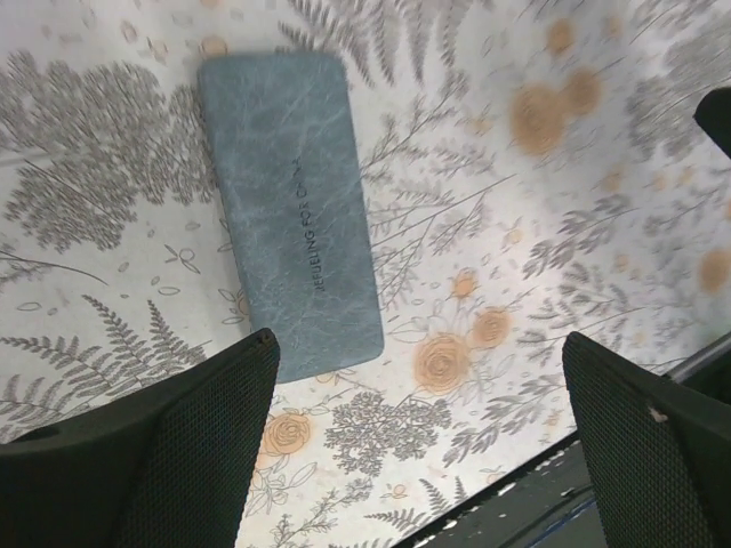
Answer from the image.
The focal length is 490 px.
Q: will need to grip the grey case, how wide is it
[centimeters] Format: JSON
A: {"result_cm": 7}
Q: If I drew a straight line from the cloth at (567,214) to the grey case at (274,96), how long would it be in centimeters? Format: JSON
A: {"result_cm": 21}
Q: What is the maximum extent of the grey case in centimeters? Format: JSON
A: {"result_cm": 16}
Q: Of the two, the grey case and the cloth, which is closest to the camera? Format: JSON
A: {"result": "grey case"}
